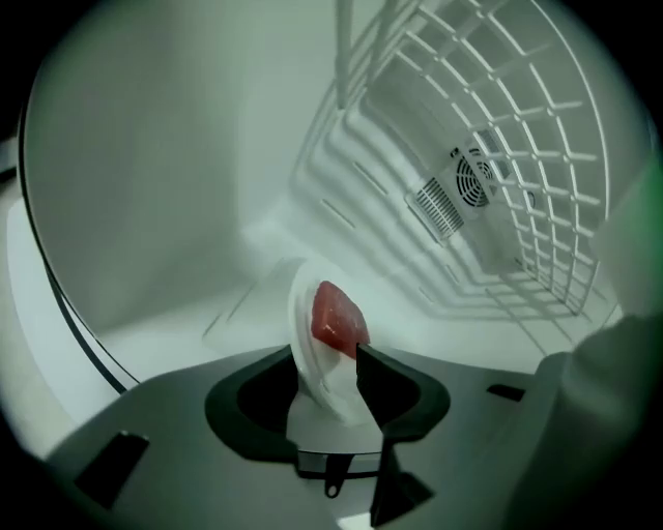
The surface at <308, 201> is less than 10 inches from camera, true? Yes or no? yes
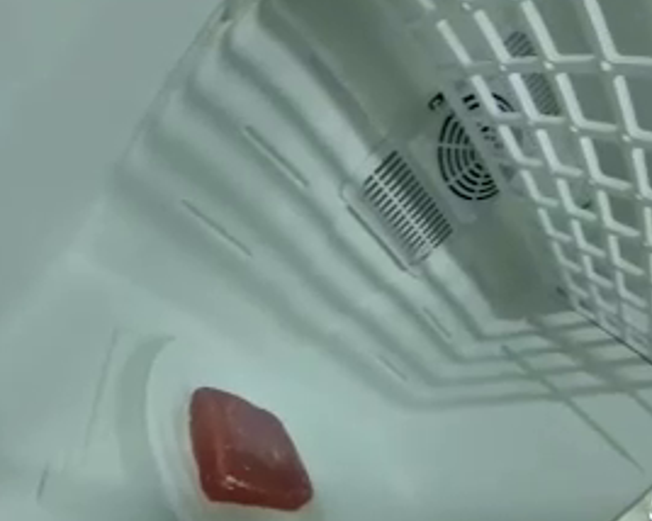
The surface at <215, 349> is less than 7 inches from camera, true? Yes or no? no
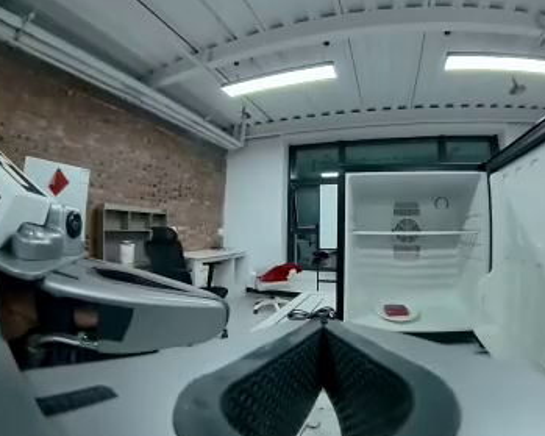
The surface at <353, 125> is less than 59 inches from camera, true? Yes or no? no
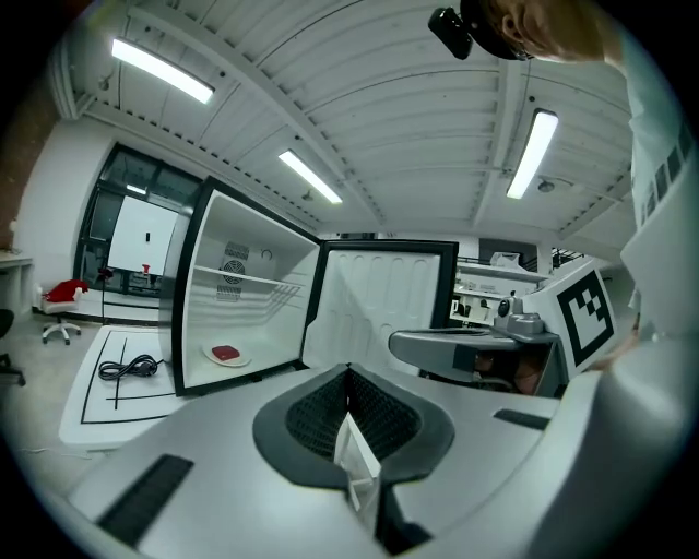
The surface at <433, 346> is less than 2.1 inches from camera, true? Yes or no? no
